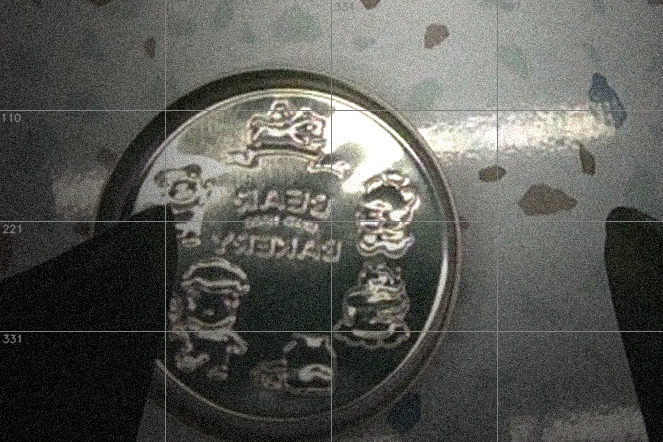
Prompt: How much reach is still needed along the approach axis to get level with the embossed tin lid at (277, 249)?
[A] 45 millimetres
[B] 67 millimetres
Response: [B]

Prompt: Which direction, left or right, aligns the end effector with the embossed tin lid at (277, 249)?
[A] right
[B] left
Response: [B]

